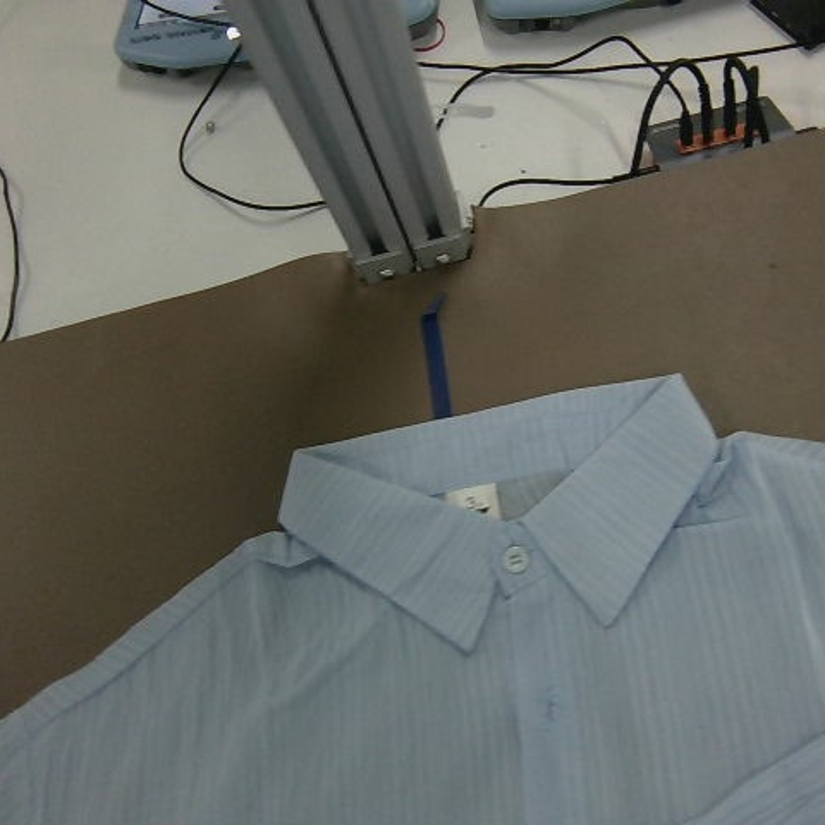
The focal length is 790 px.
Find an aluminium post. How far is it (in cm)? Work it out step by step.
Location: (377, 155)
Edges: (295, 146), (428, 105)
Apparent size = √((428 − 295)² + (146 − 105)²) = 139 px
Real size ≈ 6.3 cm
Depth = focal length × real size ÷ apparent size = 790 × 6.3 ÷ 139 = 35.8 cm
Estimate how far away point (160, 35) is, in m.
0.699
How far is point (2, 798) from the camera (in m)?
0.377
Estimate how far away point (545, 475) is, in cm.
39.4
